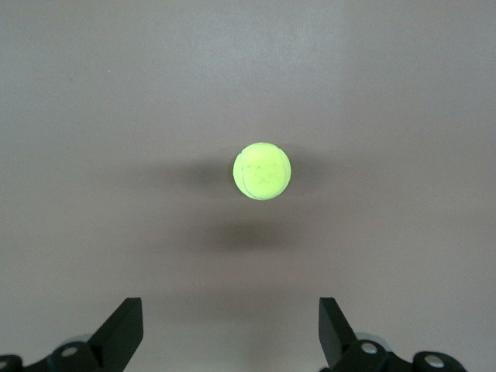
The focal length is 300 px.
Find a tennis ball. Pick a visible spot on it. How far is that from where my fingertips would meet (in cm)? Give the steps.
Where the fingertips would meet: pixel (231, 302), depth ≈ 16.4 cm
Tennis ball: pixel (261, 172), depth ≈ 31.9 cm
Forward = object depth - fingertip depth = 31.9 - 16.4 = 15.5 cm
Right of the fingertips ≈ 2.2 cm
Down from the fingertips ≈ -8.0 cm
Total distance = √(forward² + right² + down²) = √(15.5² + 2.2² + (-8.0)²) = 17.6 cm
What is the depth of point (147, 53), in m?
0.334
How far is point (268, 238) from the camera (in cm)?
39.8
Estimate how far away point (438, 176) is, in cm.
37.8
